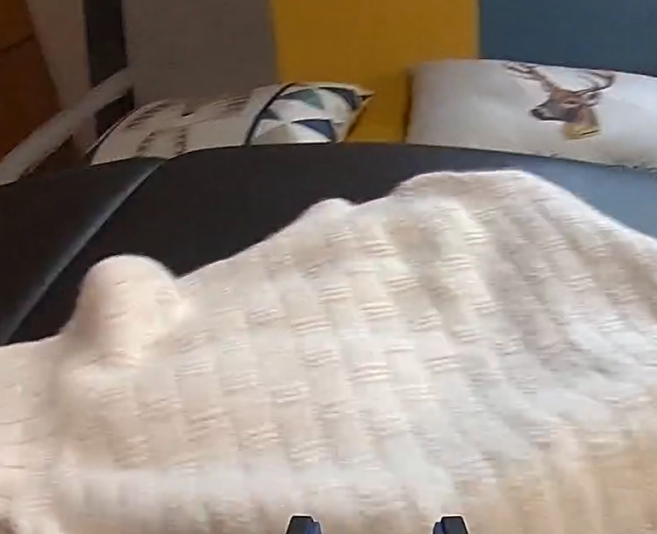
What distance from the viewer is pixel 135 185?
53.7cm

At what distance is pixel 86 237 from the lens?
476 mm

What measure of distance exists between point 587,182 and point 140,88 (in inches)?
41.21

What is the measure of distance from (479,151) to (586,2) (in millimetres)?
603

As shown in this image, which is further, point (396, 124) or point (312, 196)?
point (396, 124)

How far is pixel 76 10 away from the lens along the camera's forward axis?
1.33 meters

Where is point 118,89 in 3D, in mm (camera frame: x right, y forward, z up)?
(-487, 1113, 436)

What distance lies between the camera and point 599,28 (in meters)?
0.81

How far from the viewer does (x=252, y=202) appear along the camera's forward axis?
17.67 inches

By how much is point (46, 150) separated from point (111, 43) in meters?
0.42

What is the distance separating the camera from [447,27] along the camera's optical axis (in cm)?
90.1

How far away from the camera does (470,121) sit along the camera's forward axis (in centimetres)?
75.6

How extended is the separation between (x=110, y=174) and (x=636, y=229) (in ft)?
1.78

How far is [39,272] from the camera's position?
0.45m

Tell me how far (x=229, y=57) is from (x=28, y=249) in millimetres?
709

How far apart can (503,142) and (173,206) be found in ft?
1.59

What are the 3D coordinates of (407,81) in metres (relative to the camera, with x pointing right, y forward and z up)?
(0.143, 0.973, 0.368)

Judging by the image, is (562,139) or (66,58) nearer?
(562,139)

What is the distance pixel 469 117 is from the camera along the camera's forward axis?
761 millimetres

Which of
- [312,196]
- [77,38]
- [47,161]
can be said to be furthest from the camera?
[77,38]

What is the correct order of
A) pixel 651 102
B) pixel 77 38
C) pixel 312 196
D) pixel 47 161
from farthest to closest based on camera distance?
1. pixel 77 38
2. pixel 47 161
3. pixel 651 102
4. pixel 312 196

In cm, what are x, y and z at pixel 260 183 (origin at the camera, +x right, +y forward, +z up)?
(-6.2, 47.4, 7.7)

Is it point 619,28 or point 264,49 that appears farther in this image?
point 264,49
